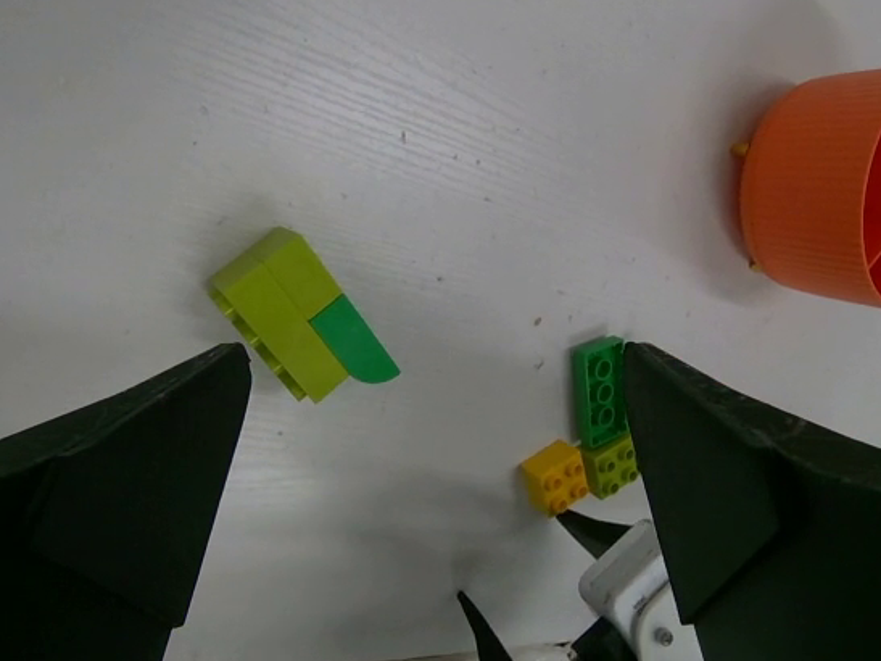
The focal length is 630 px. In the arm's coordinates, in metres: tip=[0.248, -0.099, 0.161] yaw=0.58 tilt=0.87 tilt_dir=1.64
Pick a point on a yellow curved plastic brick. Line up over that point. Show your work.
Yellow curved plastic brick: pixel (556, 479)
Where the gripper would land: (288, 287)
Error right in the picture: about 0.157 m
Error up in the picture: about -0.130 m
Picture right, in the arm's axes = (cos(yaw), sin(yaw)) = (cos(0.58), sin(0.58)) = (0.836, 0.548)
Picture up, in the arm's axes = (-sin(yaw), cos(yaw)) = (-0.548, 0.836)
Move = error right * picture right + error up * picture up = 0.157 * (0.836, 0.548) + (-0.130) * (-0.548, 0.836) = (0.202, -0.023) m
Goal = tip + move = (0.248, -0.099) + (0.202, -0.023) = (0.450, -0.122) m
Distance to move = sqrt(0.202^2 + (-0.023)^2) = 0.203 m
Already lined up (within 0.02 m)? 0.203 >= 0.02, so no
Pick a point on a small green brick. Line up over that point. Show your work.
Small green brick: pixel (609, 465)
Where the gripper would land: (288, 287)
Error right in the picture: about 0.197 m
Error up in the picture: about -0.130 m
Picture right, in the arm's axes = (cos(yaw), sin(yaw)) = (cos(0.58), sin(0.58)) = (0.836, 0.548)
Picture up, in the arm's axes = (-sin(yaw), cos(yaw)) = (-0.548, 0.836)
Move = error right * picture right + error up * picture up = 0.197 * (0.836, 0.548) + (-0.130) * (-0.548, 0.836) = (0.236, -0.001) m
Goal = tip + move = (0.248, -0.099) + (0.236, -0.001) = (0.484, -0.100) m
Distance to move = sqrt(0.236^2 + (-0.001)^2) = 0.236 m
Already lined up (within 0.02 m)? 0.236 >= 0.02, so no
